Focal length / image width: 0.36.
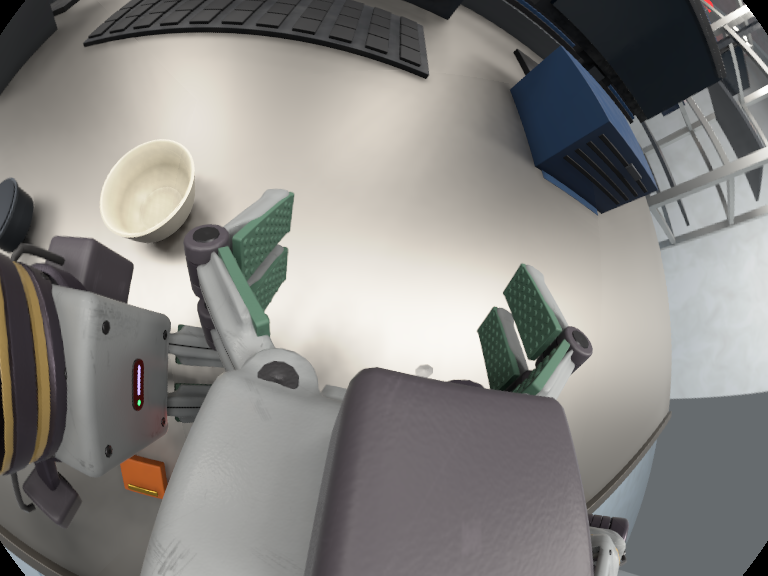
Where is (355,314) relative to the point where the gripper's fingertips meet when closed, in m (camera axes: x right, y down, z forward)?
(-0.035, 0.035, 0.132)

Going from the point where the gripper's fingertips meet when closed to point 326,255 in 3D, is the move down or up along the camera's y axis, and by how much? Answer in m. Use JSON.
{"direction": "up", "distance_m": 0.023}

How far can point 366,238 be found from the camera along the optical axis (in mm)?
287

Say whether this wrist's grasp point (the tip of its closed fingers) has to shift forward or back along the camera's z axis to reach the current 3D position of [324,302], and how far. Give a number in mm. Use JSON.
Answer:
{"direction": "forward", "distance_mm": 122}

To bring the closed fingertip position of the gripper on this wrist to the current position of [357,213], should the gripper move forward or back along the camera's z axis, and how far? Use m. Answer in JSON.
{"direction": "forward", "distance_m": 0.153}

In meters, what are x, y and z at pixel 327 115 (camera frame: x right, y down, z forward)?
(-0.071, -0.218, 0.299)

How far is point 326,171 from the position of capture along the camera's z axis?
0.284 meters

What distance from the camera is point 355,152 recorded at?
0.995ft

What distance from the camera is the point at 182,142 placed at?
222 millimetres

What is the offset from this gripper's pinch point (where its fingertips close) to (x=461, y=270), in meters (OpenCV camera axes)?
(0.087, -0.012, 0.193)

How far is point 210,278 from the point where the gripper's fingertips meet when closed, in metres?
0.088

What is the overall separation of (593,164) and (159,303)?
27.90 inches

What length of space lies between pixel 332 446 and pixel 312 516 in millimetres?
15

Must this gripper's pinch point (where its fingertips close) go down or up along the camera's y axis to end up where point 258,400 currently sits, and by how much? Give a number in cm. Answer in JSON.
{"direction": "down", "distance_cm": 2.8}

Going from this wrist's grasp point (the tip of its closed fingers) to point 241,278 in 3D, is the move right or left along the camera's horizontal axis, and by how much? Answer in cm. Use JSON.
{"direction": "left", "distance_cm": 4.5}

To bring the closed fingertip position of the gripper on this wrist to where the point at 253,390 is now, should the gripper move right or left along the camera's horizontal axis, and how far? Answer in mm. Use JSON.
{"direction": "left", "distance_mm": 30}

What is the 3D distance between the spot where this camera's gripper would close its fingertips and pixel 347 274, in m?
0.143

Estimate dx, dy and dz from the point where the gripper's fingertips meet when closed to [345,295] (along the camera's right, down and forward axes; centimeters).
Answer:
(-4.5, 1.6, 13.2)

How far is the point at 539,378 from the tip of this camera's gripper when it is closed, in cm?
8.5

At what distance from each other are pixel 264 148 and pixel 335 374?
25.1 centimetres
